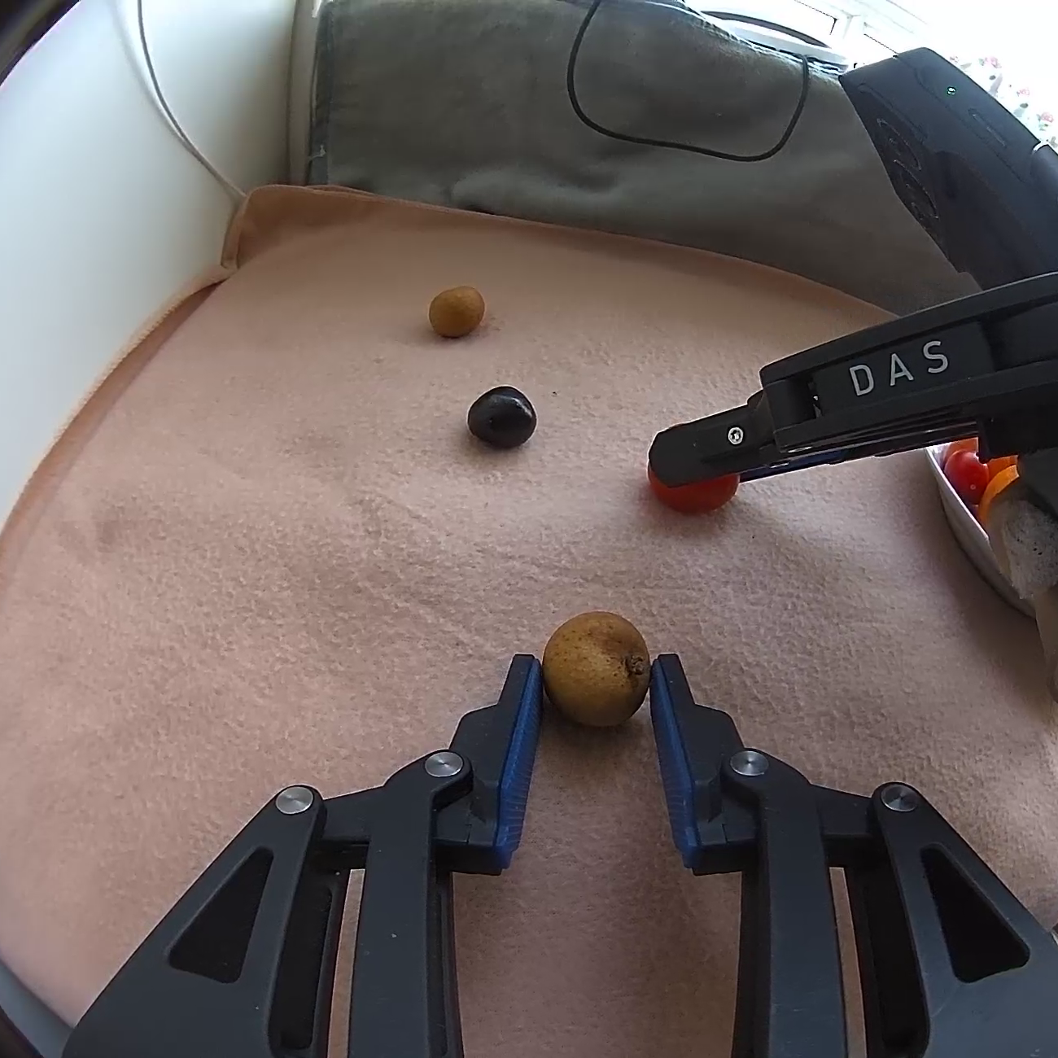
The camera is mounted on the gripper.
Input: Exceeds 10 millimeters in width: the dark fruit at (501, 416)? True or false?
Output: True.
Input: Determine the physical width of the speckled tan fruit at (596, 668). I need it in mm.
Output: Around 25 millimeters.
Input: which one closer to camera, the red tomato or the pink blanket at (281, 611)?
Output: The pink blanket.
